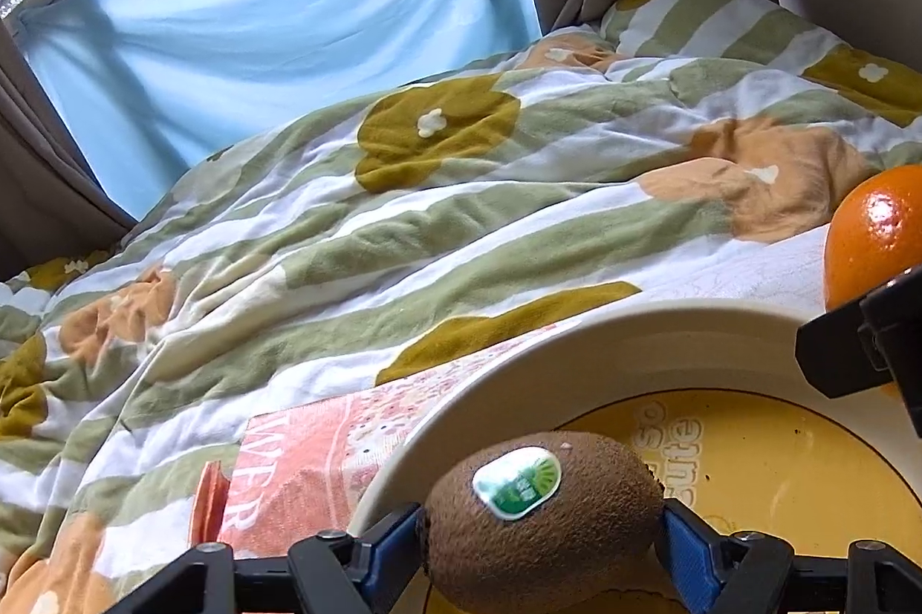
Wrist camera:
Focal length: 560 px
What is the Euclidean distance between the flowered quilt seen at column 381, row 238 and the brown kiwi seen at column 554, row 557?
575 mm
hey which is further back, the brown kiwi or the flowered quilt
The flowered quilt
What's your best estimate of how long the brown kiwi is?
61 mm
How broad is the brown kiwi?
43 mm
